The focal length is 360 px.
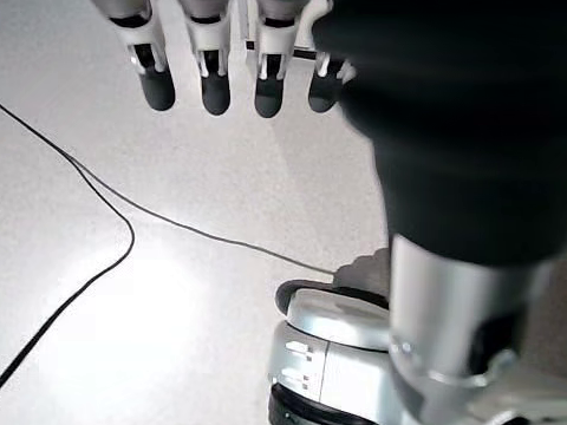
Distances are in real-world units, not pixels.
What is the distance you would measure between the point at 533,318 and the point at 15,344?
0.82 m

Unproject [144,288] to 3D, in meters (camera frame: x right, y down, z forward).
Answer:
(-0.235, 0.128, 0.586)

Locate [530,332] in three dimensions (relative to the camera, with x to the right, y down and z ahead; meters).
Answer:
(0.365, 0.181, 0.587)

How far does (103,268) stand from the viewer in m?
0.59

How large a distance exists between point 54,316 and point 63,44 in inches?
20.71

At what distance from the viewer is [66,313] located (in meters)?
0.57

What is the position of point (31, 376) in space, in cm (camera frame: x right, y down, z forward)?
(-40.8, 26.4, 53.8)

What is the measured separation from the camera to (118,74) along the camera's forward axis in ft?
2.25

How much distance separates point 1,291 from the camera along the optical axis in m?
0.57

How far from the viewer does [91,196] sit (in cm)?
62.4

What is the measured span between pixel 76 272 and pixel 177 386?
260 millimetres

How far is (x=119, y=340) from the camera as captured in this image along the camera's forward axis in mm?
562

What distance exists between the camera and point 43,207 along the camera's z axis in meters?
0.62

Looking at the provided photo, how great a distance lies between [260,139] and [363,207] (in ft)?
0.71

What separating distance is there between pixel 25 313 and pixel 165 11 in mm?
624

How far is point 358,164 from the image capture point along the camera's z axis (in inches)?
25.87

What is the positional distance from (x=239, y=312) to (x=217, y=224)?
15.3 centimetres

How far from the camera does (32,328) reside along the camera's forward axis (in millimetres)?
558
